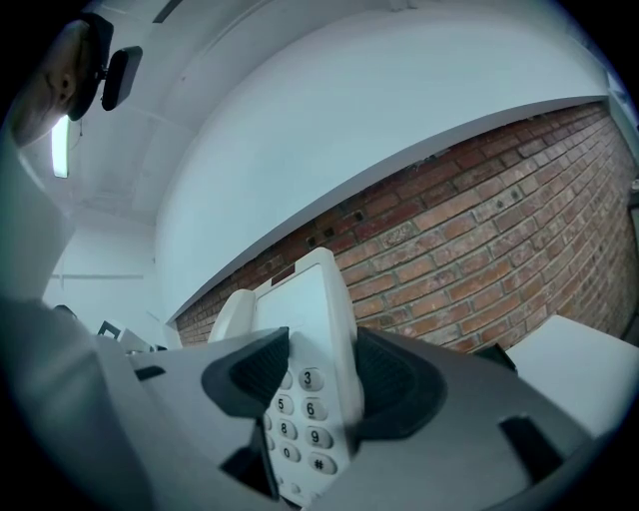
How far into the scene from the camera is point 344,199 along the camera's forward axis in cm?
47.2

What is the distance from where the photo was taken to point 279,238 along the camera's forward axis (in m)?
0.569

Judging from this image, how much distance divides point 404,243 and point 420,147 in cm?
28.3

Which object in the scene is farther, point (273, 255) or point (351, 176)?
point (273, 255)

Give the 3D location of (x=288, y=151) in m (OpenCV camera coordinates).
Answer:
(-0.118, -0.377, 0.474)

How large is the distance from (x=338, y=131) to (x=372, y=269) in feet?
1.500

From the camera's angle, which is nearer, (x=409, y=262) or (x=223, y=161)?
(x=409, y=262)

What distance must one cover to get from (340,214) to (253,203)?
1.106ft

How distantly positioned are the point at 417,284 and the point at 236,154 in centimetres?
98.5

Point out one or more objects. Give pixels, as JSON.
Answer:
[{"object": "keypad", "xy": [300, 418]}]

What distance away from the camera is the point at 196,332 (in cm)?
112.0

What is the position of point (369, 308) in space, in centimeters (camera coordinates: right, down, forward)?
(16.3, 17.6, 47.1)

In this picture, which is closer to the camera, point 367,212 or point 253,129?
point 367,212

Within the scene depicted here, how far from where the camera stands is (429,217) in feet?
1.318

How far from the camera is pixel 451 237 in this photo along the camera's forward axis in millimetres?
371

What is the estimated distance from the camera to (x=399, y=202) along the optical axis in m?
0.443

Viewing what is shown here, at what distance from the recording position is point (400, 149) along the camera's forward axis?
0.313 meters

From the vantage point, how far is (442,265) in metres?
0.381
